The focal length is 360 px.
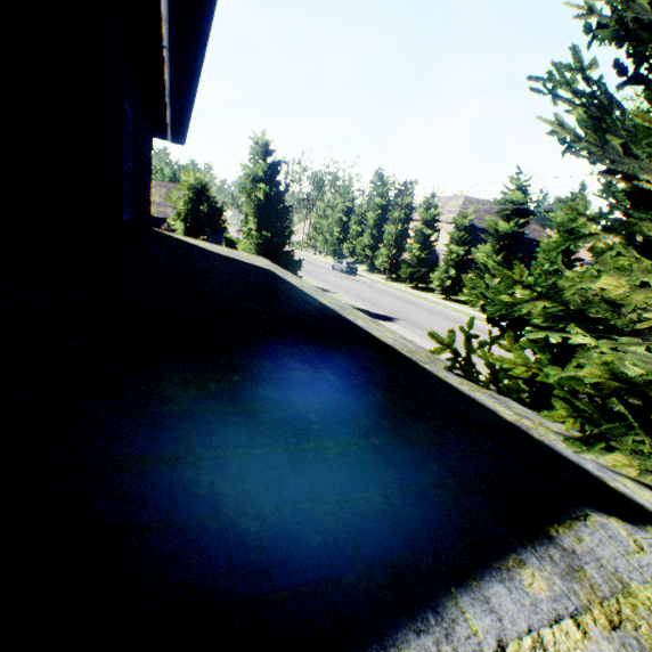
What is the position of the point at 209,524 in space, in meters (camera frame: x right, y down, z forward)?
(-0.52, 0.88, 1.61)

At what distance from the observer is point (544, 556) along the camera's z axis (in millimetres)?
1863

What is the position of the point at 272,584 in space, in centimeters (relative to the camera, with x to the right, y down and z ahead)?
(-21, 103, 145)

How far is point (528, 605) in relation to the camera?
63.6 inches

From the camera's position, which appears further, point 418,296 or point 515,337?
point 418,296

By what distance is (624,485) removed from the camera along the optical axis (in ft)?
9.81

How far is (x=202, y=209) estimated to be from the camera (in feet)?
87.7

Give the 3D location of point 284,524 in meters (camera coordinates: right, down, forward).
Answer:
(-0.19, 0.92, 1.69)

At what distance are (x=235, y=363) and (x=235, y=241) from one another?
168 feet

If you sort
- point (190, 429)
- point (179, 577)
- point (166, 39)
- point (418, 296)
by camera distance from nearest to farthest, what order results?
point (179, 577) → point (190, 429) → point (166, 39) → point (418, 296)

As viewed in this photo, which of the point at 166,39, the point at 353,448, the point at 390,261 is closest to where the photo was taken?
the point at 353,448

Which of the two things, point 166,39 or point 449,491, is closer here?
point 449,491

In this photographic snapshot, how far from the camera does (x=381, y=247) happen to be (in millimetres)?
47176

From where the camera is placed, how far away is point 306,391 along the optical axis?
8.75ft

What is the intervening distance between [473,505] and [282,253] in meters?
23.5

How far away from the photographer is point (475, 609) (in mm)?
1548

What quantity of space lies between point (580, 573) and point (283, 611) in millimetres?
1506

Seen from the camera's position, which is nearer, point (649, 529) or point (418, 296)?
point (649, 529)

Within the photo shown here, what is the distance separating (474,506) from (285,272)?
1238 centimetres

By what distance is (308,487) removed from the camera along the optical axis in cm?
191

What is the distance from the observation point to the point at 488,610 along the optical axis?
5.11 feet

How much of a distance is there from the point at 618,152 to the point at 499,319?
112 inches

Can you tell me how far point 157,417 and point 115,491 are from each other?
51 centimetres
